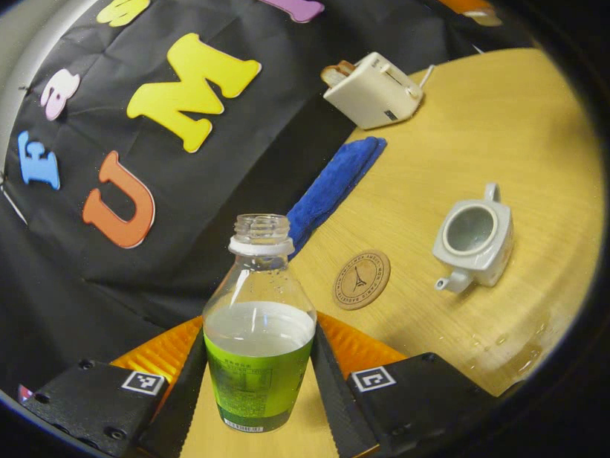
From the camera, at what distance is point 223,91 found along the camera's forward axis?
472mm

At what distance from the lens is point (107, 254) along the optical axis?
1.910 ft

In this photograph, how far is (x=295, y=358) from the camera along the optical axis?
9.8 centimetres

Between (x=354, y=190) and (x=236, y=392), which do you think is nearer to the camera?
(x=236, y=392)

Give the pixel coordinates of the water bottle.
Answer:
[259,319]

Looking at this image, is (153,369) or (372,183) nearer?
(153,369)

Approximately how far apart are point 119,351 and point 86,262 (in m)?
0.38

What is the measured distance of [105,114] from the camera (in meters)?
0.42

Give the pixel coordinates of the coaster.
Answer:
[361,279]

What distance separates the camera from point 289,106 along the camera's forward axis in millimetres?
523

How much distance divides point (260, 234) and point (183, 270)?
67.8cm

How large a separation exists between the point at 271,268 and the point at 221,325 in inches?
1.50

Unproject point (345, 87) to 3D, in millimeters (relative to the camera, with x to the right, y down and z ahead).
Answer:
(100, -320, 400)

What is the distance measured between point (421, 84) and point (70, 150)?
1.05m

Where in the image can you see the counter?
(494, 117)

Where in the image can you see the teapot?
[475,232]

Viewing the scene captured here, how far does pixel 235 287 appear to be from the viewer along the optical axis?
100 millimetres

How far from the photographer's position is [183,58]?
0.41 meters

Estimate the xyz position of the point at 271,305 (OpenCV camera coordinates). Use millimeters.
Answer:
(-13, 38, 99)

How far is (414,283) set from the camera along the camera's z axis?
219mm

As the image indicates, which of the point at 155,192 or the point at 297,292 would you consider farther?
the point at 155,192
